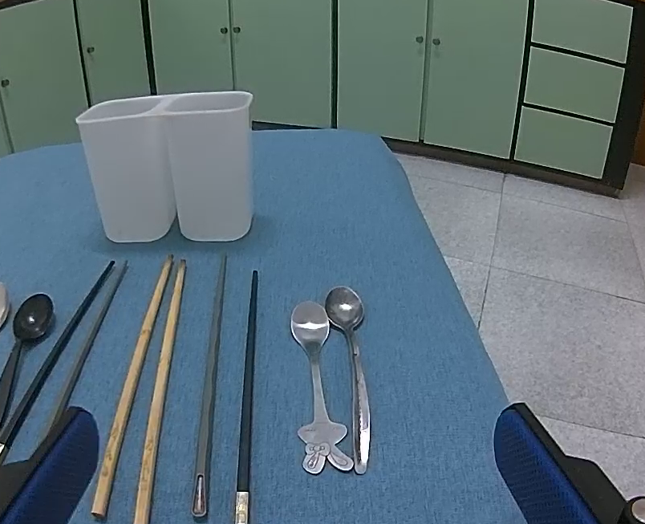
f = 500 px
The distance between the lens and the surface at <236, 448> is 25.7 cm.
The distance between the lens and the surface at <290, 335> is 33.1 cm.
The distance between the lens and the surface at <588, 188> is 165.7 cm.
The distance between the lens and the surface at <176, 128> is 36.0 cm.
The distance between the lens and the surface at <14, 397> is 27.3 cm.
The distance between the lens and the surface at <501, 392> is 29.3 cm.
